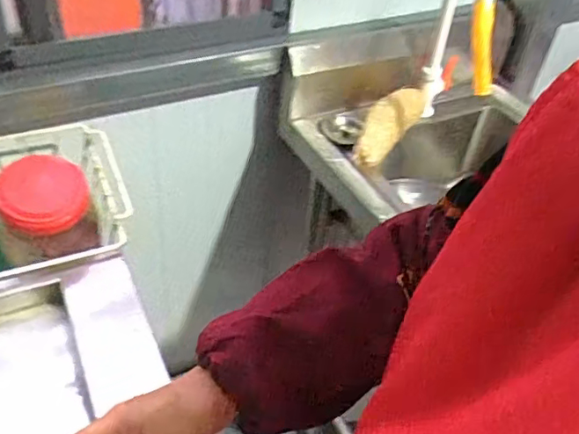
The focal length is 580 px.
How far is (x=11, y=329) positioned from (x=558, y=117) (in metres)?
0.665

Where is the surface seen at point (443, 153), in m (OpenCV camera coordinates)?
(0.312, -0.129, 1.169)

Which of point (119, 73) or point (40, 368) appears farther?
point (119, 73)

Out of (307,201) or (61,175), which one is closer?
(61,175)

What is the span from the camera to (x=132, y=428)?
390mm

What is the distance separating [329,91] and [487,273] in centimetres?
80.9

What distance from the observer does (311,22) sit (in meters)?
1.007

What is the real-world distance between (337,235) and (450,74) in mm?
392

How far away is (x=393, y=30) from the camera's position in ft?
3.425

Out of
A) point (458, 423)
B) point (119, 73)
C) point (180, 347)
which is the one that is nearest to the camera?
point (458, 423)

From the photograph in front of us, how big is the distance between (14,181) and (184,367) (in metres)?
0.889

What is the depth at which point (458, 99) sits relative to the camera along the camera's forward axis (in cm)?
114.6

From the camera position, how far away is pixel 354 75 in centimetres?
104.0

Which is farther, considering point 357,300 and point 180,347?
point 180,347

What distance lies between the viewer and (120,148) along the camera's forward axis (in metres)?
1.075

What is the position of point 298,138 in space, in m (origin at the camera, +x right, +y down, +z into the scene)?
(0.016, -0.137, 1.004)

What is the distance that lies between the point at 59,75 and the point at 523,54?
0.903m

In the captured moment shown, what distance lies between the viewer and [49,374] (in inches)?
25.95

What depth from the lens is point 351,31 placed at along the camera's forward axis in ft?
3.340

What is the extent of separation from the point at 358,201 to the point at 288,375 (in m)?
0.490

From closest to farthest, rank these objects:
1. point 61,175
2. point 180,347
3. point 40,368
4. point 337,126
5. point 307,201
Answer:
point 40,368 → point 61,175 → point 337,126 → point 307,201 → point 180,347

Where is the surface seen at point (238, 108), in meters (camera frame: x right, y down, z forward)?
(-0.093, -0.201, 1.064)

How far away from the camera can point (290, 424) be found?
41.4 cm
